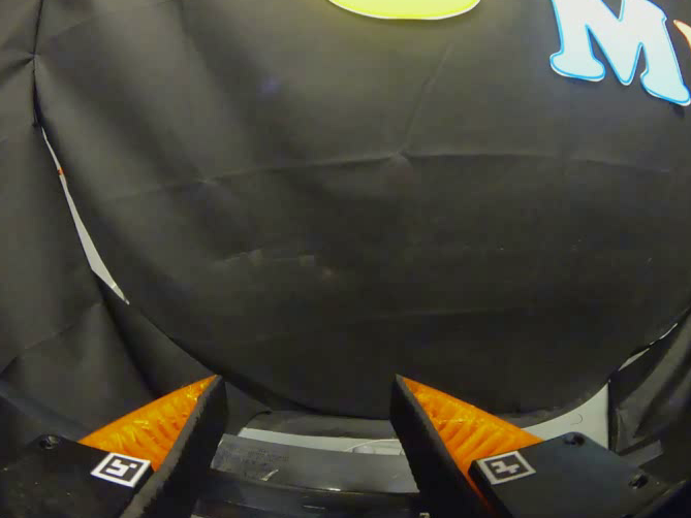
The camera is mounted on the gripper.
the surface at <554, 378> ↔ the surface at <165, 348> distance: 111 cm
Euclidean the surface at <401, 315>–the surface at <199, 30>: 72 cm
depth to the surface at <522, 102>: 45 cm
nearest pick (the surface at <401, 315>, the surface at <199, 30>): the surface at <199, 30>
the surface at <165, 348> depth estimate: 67 cm
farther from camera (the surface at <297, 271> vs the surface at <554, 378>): the surface at <554, 378>
